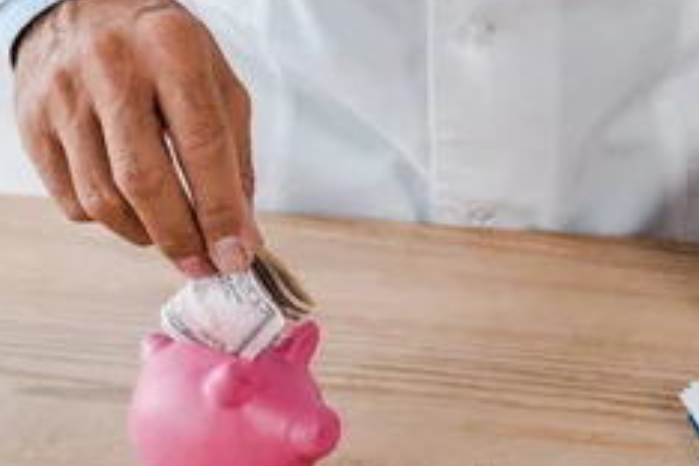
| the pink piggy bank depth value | 1.31 m |
